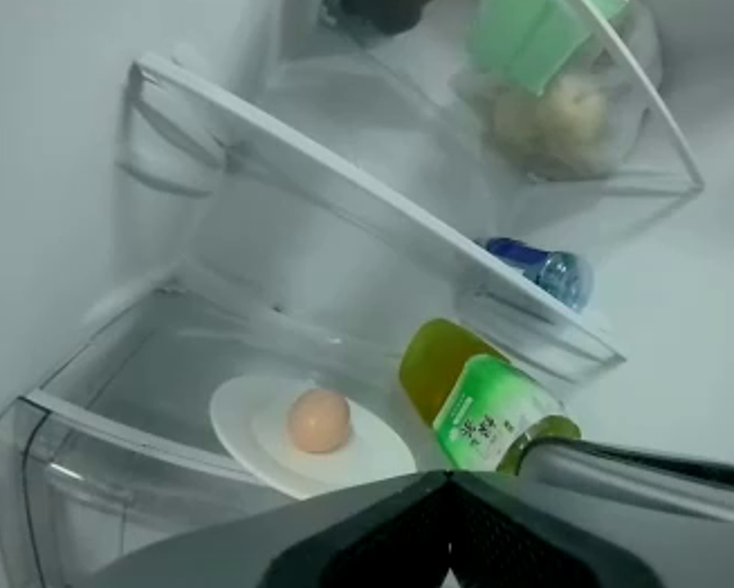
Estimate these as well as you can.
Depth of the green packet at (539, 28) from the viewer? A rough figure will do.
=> 21 centimetres.
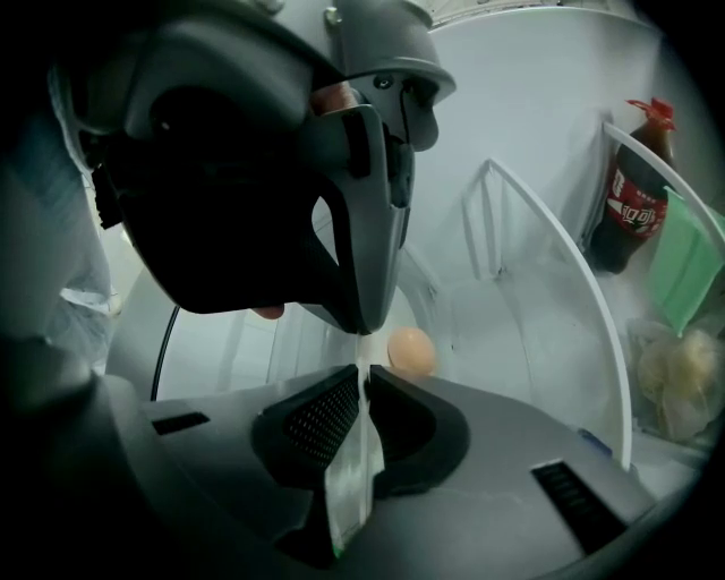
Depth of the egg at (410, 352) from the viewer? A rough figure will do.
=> 15 centimetres.
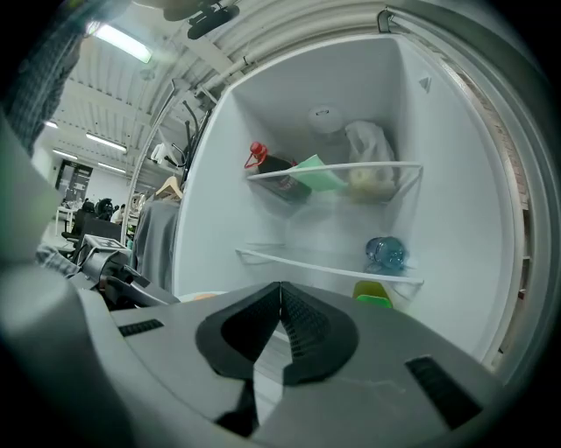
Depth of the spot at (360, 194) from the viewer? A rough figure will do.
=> 38 centimetres.
